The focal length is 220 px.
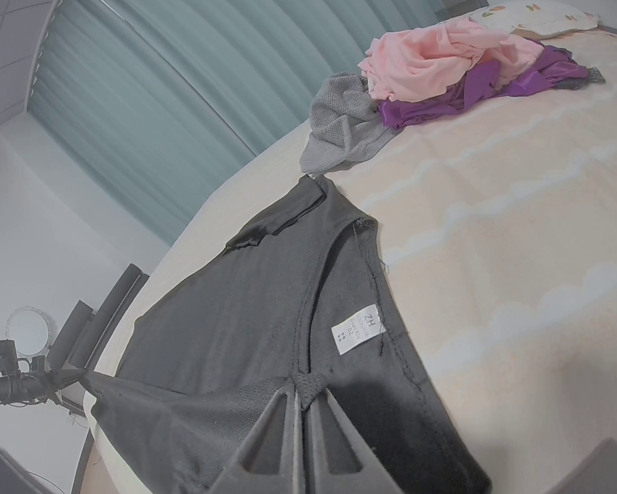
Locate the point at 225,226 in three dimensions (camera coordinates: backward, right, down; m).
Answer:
(-0.511, -0.197, -0.052)

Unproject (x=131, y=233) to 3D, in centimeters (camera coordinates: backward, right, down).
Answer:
(-204.2, -196.1, -19.7)

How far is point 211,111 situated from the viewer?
1.402 meters

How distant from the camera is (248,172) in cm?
94.4

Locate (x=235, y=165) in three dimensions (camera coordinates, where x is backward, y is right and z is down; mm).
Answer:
(-1671, -566, -652)

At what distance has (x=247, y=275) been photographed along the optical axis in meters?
0.241

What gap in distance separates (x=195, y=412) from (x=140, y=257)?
2.631 m

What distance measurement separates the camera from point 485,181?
0.455 feet

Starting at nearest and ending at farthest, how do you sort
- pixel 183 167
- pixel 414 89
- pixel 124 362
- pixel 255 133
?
pixel 414 89 < pixel 124 362 < pixel 255 133 < pixel 183 167

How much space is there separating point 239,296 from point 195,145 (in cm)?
182.2

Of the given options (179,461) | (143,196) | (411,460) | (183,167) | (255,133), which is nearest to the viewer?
(411,460)

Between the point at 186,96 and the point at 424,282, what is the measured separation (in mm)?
1899

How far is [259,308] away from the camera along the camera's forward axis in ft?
0.603

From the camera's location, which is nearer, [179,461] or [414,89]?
[179,461]

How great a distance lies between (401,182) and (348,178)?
8.6 centimetres

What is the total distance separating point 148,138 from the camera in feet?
5.097

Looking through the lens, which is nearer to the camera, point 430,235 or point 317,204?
point 430,235

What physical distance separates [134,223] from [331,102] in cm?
268.8

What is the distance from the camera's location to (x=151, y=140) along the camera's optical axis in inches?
61.60

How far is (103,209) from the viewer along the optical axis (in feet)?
6.036

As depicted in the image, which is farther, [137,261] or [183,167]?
[137,261]

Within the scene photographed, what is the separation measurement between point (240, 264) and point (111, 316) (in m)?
2.235

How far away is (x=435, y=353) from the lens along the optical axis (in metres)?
0.089
